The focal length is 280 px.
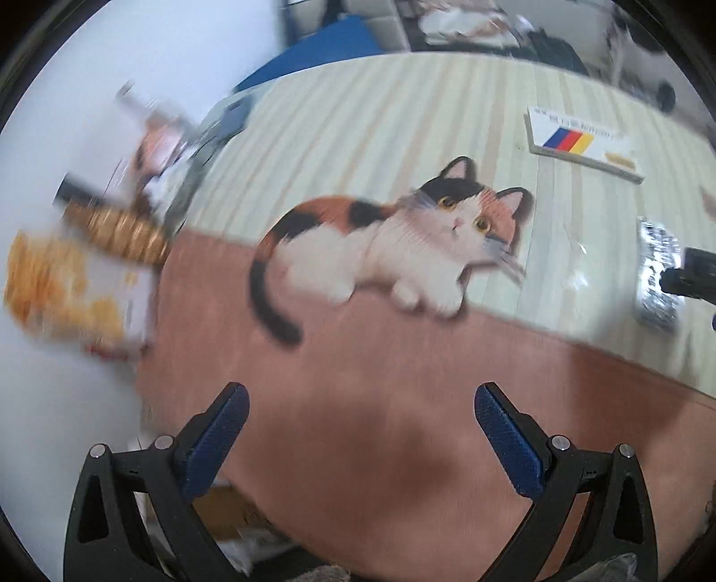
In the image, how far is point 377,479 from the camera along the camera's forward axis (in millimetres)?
198

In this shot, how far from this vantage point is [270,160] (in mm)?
357

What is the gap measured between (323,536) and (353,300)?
9.39 inches

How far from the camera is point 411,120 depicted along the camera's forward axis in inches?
11.06

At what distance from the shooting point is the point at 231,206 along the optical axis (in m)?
0.36

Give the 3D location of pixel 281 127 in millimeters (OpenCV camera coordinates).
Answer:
(-129, -287, 376)

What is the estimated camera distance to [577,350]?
6.55 inches

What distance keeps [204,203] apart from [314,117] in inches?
9.13

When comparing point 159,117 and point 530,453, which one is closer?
point 530,453

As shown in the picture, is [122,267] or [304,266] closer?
[304,266]

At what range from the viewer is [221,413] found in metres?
0.09

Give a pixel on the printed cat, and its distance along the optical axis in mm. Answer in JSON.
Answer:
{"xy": [394, 243], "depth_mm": 248}

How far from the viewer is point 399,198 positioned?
25.8 centimetres

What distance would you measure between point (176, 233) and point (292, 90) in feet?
1.15

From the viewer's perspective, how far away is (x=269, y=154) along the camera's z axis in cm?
36.3

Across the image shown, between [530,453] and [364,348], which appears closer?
[530,453]

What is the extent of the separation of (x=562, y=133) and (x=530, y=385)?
0.27 meters

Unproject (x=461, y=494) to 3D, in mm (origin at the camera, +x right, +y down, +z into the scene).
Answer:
(80, 151, 170)
